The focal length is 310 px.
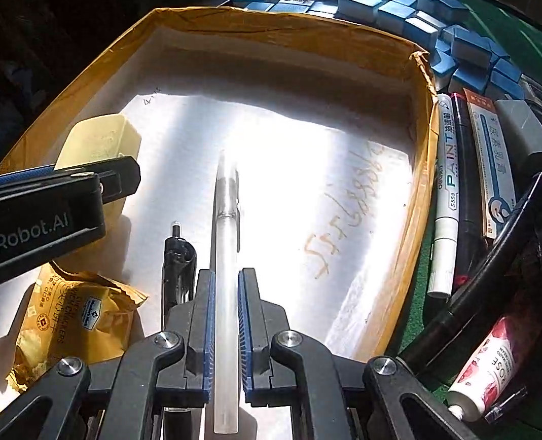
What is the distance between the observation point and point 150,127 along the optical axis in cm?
19.3

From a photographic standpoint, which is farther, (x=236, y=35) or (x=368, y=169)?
(x=236, y=35)

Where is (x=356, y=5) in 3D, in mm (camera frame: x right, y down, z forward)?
(95, -208, 249)

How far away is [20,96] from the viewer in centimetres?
61.3

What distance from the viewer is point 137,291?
0.410ft

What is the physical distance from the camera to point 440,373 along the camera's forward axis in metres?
0.129

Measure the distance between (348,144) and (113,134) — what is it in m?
0.129

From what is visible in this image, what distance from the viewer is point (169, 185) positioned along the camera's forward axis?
0.170 metres

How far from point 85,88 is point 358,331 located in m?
0.229

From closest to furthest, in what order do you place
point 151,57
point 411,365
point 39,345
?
point 39,345 < point 411,365 < point 151,57

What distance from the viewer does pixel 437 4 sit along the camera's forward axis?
26.6 cm

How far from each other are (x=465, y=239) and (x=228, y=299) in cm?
13.0

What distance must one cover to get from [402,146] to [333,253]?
0.081m

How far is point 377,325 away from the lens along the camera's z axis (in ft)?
0.330

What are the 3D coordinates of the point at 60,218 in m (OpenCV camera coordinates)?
(-0.050, 0.000, 0.062)

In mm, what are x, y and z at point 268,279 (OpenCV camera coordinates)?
(-1, 27, 142)

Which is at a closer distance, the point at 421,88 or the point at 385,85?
the point at 421,88

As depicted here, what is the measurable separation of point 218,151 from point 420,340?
0.150m

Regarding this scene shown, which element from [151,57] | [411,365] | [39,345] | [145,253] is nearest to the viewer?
[39,345]

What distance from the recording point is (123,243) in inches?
6.07

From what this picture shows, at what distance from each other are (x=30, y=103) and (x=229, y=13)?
1.342 meters

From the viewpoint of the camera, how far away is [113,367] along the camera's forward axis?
0.068 meters

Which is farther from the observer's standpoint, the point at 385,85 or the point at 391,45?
the point at 385,85
